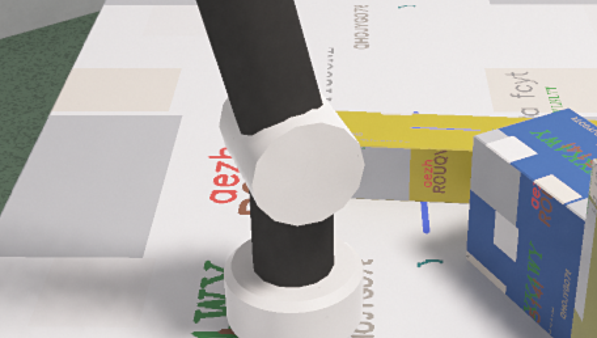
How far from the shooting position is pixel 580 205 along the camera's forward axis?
55.0 centimetres

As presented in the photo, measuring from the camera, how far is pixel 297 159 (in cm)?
52.8

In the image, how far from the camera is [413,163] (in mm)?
692

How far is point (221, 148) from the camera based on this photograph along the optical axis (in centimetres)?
76.8

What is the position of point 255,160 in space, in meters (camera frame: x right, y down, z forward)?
(-0.020, -0.004, 0.522)

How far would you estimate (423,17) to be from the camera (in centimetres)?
94.5

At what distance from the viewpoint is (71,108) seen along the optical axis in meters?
0.823

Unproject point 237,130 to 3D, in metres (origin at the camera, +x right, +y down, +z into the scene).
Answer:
(-0.030, -0.019, 0.548)

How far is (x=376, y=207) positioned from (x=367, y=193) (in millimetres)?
11

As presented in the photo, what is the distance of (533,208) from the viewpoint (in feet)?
1.892

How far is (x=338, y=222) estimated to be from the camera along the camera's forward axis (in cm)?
69.0

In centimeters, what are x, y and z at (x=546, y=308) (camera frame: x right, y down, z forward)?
(13.0, 7.3, 59.0)

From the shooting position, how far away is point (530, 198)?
576 millimetres
